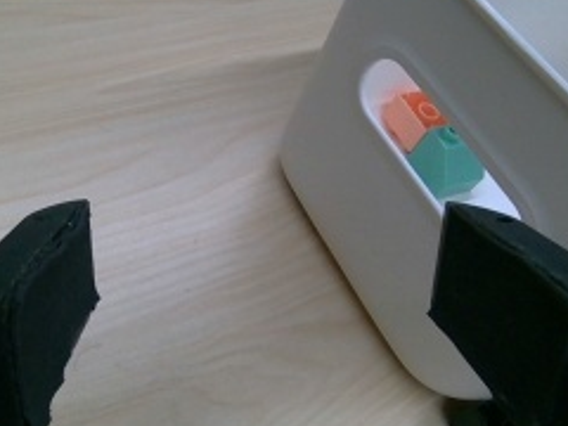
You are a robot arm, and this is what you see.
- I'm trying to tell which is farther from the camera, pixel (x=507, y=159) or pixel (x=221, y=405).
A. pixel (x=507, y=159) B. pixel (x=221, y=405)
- B.
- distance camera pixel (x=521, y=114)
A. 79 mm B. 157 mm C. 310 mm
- B.
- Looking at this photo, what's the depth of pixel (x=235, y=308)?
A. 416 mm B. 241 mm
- B.
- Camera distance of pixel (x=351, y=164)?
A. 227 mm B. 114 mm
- A.
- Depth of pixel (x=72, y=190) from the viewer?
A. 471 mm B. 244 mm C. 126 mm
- B.
